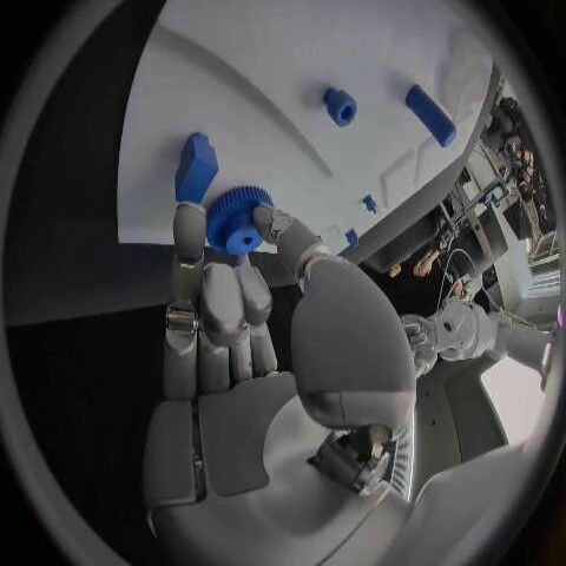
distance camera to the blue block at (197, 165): 2.0 in
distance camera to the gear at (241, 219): 4.6 in
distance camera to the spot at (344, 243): 12.5 in
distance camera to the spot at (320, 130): 2.9 in
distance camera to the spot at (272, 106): 2.4 in
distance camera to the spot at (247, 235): 4.9 in
